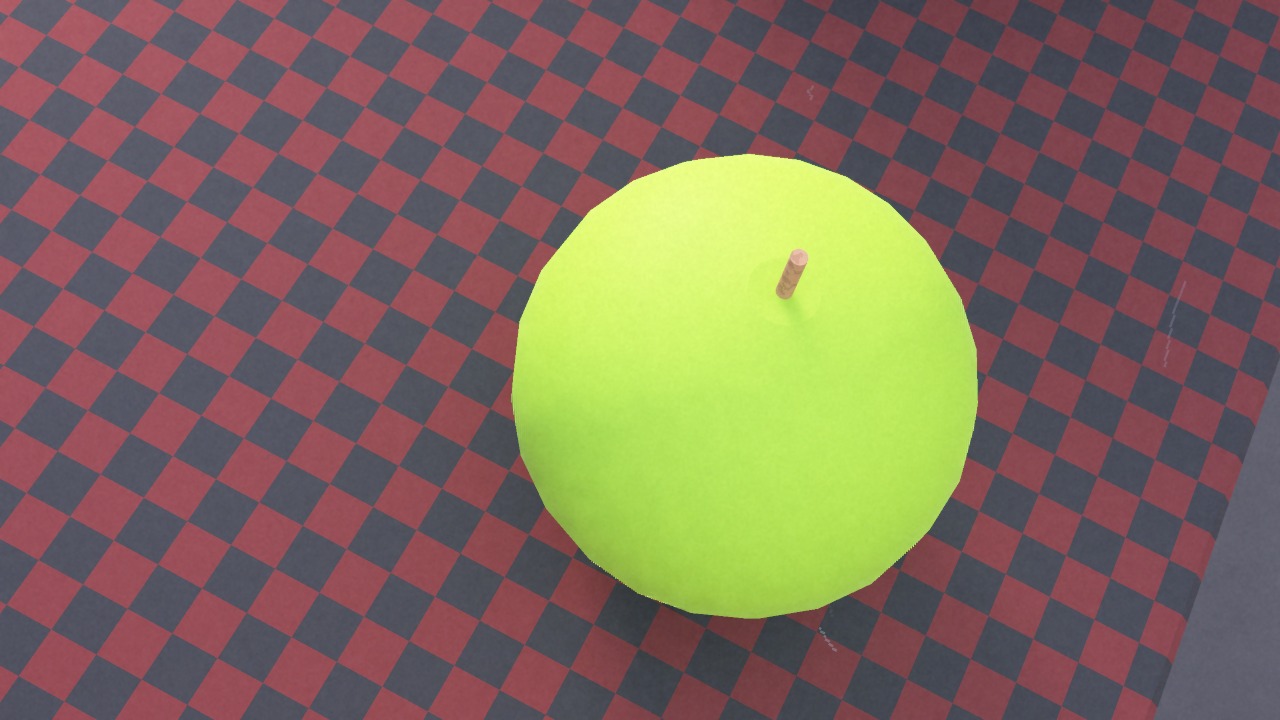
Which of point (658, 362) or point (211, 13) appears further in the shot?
point (211, 13)

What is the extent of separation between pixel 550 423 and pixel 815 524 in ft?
0.134

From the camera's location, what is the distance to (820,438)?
20.7cm

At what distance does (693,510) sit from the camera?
210 millimetres

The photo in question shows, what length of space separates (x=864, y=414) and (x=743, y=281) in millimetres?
25

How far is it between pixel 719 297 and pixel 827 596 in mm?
49

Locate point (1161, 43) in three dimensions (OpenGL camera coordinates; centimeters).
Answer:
(11.0, 6.7, -32.1)

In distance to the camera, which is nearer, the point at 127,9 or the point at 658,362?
the point at 658,362

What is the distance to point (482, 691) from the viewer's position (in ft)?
0.821

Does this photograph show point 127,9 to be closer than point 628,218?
No

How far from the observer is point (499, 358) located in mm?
275

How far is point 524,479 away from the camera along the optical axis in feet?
0.873

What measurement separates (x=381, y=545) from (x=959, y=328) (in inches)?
4.09

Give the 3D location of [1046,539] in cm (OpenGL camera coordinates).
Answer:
(7.3, -3.2, -27.2)

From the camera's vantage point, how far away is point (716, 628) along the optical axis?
0.850 ft

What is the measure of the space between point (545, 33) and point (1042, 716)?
6.31 inches

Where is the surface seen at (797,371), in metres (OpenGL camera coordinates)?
(0.021, -0.002, -0.207)

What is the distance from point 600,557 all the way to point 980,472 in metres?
0.084

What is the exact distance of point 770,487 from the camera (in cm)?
20.8

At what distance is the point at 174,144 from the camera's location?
285 mm

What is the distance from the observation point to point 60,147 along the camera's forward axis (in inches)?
11.11
